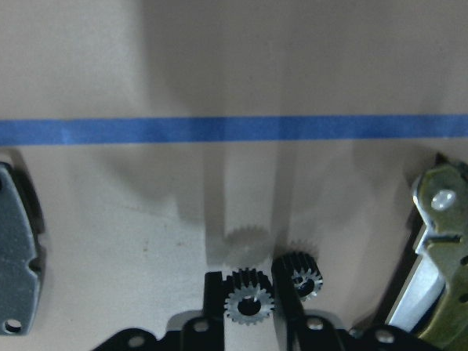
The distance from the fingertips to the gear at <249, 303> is 0.004 m.
